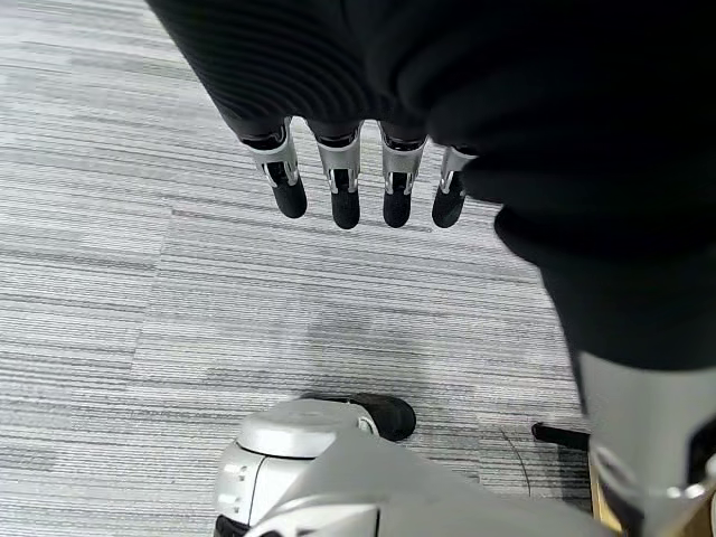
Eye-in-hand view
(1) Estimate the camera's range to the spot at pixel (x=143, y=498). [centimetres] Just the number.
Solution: 48.5
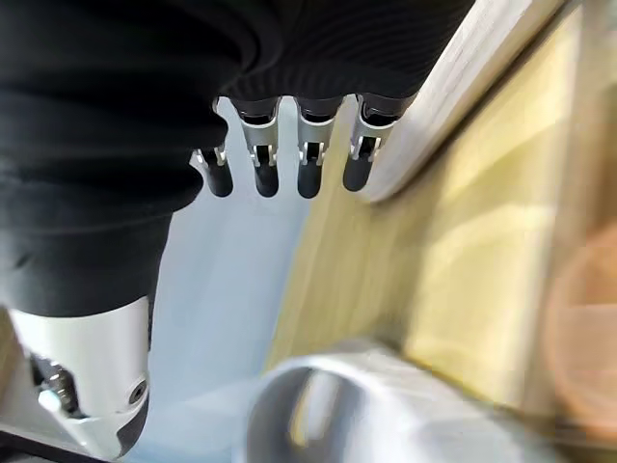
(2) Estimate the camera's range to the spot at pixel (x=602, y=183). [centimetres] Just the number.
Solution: 10.5
